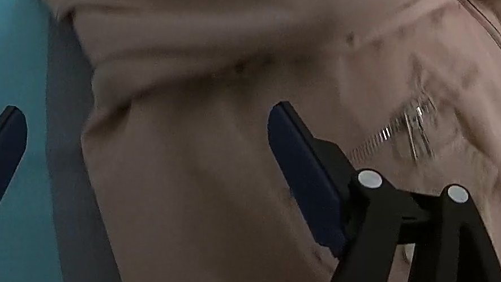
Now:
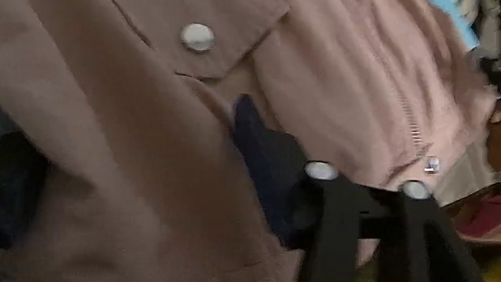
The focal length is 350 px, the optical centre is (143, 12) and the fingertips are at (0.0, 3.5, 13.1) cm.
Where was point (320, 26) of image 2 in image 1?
out of view
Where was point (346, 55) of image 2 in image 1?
out of view
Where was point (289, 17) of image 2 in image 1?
[499, 178]
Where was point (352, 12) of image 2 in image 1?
out of view
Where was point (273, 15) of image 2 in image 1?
[485, 189]
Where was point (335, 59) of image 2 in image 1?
out of view
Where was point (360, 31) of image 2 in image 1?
out of view
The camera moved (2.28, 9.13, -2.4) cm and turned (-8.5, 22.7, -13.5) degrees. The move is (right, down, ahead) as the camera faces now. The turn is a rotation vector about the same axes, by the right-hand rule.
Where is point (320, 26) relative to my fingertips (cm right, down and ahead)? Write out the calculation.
Match in image 1: out of view, so can't triangulate
Depth ≈ 18.2 cm
Right of the camera ≈ 10.1 cm
Down from the camera ≈ 0.8 cm
From the fingertips = (right, down, depth) - fingertips = (10.1, 0.8, 18.2) - (0.0, 3.5, 13.1) = (10.1, -2.7, 5.1) cm
Between the fingers? no
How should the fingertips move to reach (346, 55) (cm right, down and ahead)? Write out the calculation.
Match in image 1: out of view, so can't triangulate
Depth ≈ 17.9 cm
Right of the camera ≈ 11.9 cm
Down from the camera ≈ 2.5 cm
From the fingertips = (right, down, depth) - fingertips = (11.9, 2.5, 17.9) - (0.0, 3.5, 13.1) = (11.9, -1.0, 4.8) cm
Between the fingers? no
